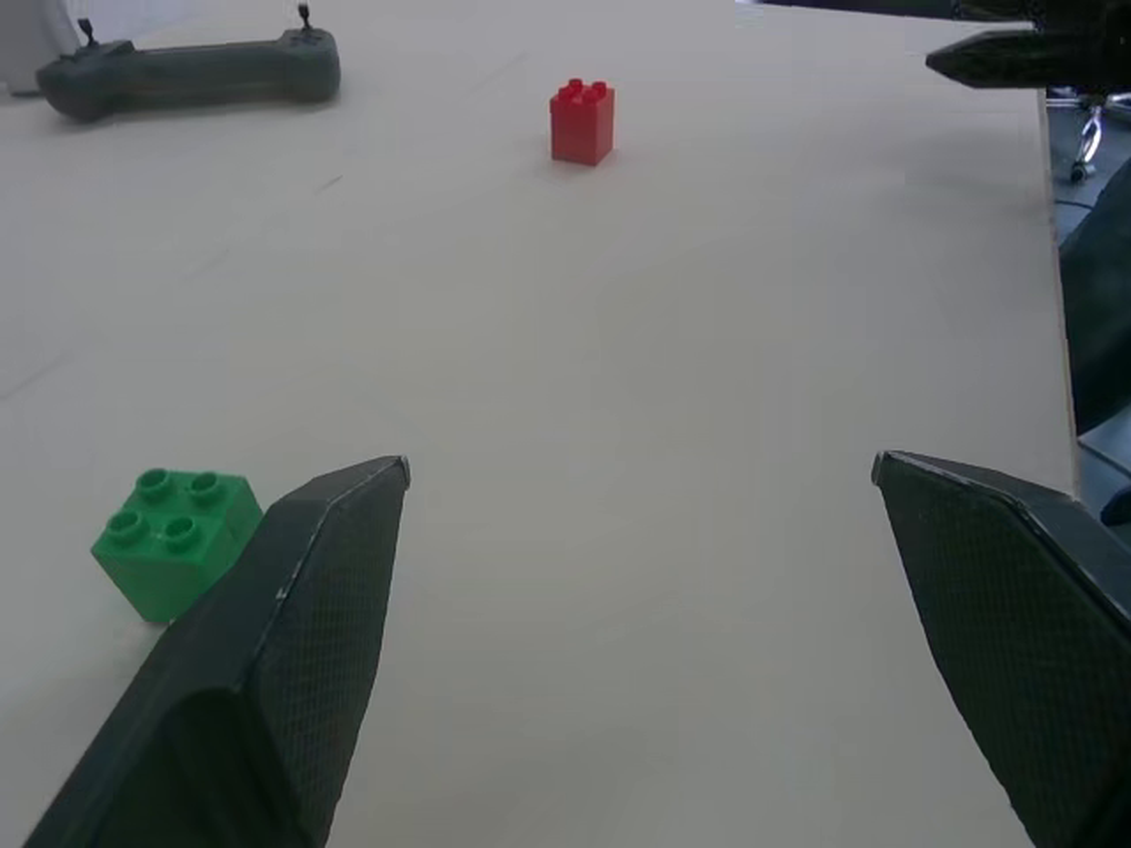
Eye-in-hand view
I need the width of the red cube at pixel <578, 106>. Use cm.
It measures about 3.4 centimetres.

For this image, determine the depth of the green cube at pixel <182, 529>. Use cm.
Around 18.3 centimetres.

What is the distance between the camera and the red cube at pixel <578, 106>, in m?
0.374 metres.

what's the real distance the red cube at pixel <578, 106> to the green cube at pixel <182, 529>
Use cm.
Roughly 29.7 centimetres.

